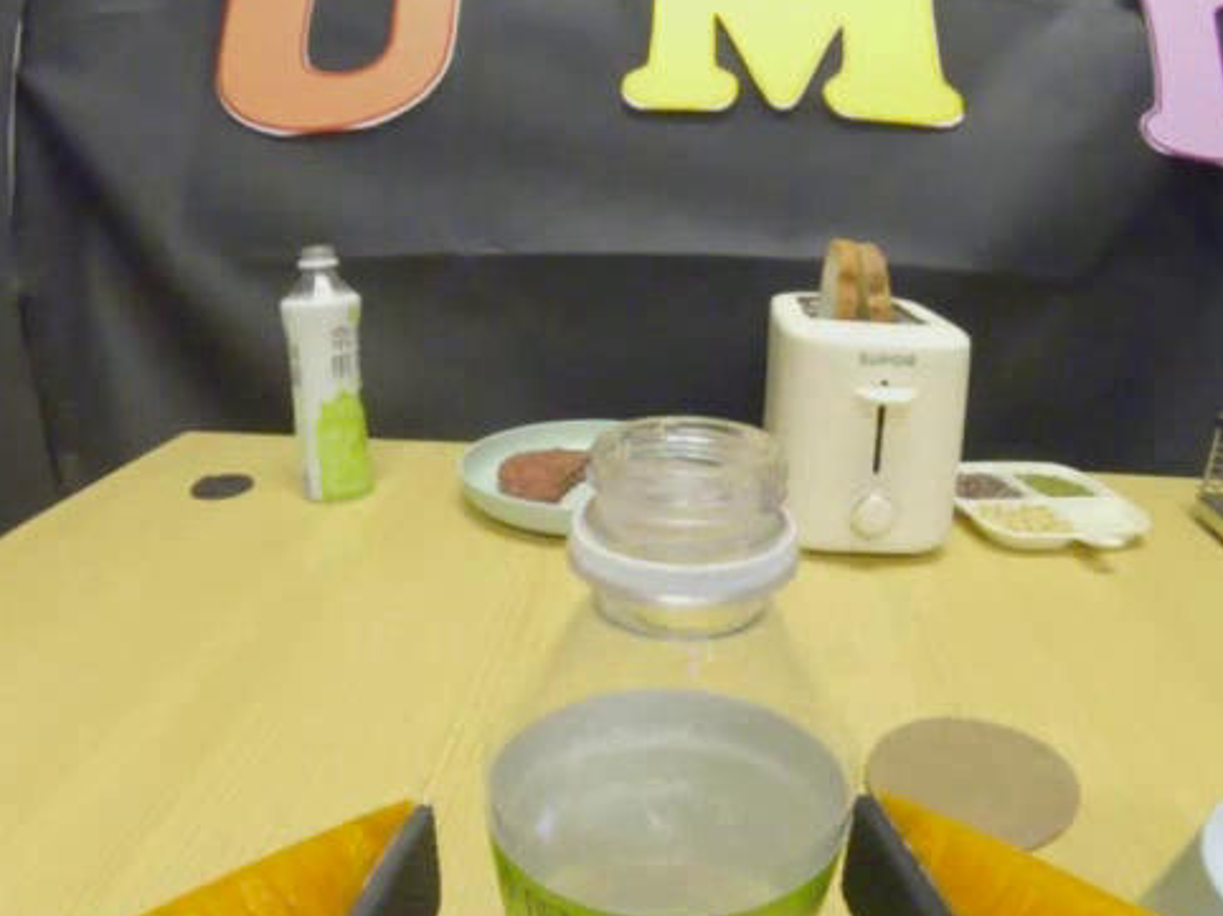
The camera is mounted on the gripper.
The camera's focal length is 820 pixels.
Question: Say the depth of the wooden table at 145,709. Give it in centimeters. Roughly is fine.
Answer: About 31 cm

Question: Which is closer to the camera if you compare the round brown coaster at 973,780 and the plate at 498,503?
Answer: The round brown coaster

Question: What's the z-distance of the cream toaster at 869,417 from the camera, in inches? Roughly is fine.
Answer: About 19 in

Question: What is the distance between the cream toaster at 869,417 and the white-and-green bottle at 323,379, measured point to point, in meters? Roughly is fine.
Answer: About 0.37 m

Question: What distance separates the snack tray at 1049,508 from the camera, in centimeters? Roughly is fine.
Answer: About 56 cm

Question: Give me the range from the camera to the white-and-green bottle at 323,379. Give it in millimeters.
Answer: About 549 mm

